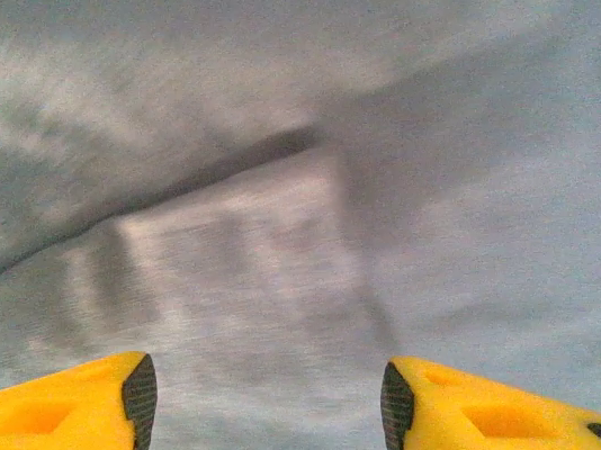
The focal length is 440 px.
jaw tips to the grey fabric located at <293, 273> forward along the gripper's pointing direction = 0.03 m
